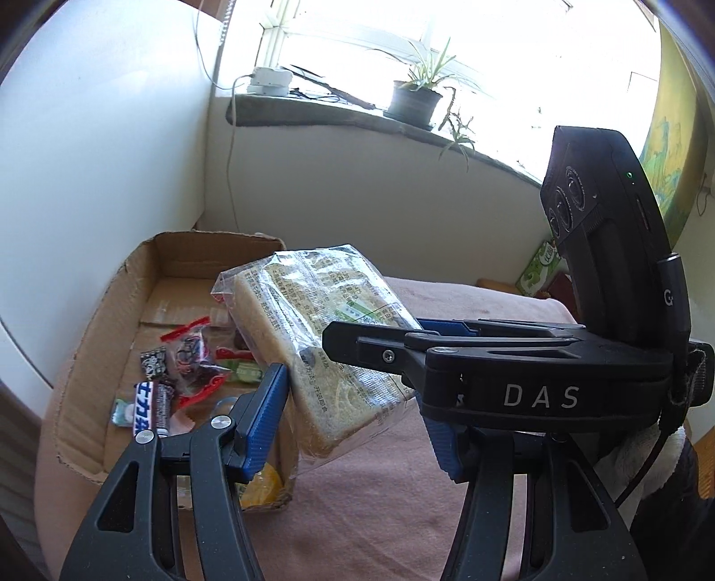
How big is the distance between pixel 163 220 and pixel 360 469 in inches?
20.34

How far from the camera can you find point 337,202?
2.291 feet

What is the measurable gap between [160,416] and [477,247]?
959 millimetres

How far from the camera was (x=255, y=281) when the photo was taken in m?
0.138

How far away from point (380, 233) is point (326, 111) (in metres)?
0.378

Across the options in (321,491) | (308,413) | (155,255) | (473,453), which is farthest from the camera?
(155,255)

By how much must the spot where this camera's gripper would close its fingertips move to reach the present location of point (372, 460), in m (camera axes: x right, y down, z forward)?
(0.017, 0.101, 0.070)

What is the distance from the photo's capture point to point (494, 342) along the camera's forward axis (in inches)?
2.72

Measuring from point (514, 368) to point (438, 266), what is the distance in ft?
2.923

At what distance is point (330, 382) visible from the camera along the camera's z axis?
11.6 cm

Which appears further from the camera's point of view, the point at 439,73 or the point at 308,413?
the point at 439,73

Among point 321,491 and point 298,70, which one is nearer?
point 321,491

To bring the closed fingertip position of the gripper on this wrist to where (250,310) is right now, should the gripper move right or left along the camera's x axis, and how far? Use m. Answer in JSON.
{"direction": "left", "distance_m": 0.051}

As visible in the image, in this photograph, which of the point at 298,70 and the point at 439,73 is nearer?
the point at 439,73

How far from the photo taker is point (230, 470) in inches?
2.39

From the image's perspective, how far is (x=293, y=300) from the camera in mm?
137

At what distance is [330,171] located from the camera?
638 mm

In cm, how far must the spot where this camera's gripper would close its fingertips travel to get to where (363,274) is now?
5.8

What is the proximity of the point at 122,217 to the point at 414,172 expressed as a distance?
667 mm

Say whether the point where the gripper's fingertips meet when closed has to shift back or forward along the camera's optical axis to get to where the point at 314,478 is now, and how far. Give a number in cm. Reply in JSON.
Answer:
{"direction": "forward", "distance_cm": 4.6}

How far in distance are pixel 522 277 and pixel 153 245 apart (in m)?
1.215

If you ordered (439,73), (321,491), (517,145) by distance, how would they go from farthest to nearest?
(517,145) → (439,73) → (321,491)

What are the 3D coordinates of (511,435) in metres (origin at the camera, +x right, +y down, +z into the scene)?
(0.048, 0.042, 0.065)

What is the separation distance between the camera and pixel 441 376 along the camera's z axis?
66mm

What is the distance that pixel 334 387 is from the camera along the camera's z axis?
115 mm

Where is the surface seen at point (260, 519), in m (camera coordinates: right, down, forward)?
(-0.066, 0.159, 0.141)

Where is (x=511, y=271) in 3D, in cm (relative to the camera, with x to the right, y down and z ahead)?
(64.5, -10.7, 98.4)
